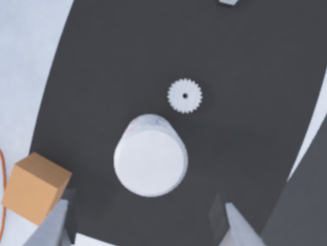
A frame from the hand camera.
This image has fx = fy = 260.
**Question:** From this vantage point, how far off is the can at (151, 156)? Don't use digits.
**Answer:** Two hundred twenty-eight millimetres

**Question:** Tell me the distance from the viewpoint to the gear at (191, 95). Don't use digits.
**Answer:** Three hundred thirty millimetres

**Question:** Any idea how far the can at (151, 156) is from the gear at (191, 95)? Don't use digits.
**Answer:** One hundred twenty-eight millimetres

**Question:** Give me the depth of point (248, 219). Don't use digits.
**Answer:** Three hundred seventy-four millimetres

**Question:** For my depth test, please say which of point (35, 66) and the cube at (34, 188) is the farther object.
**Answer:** Point (35, 66)

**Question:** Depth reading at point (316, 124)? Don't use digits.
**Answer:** Three hundred sixty-five millimetres

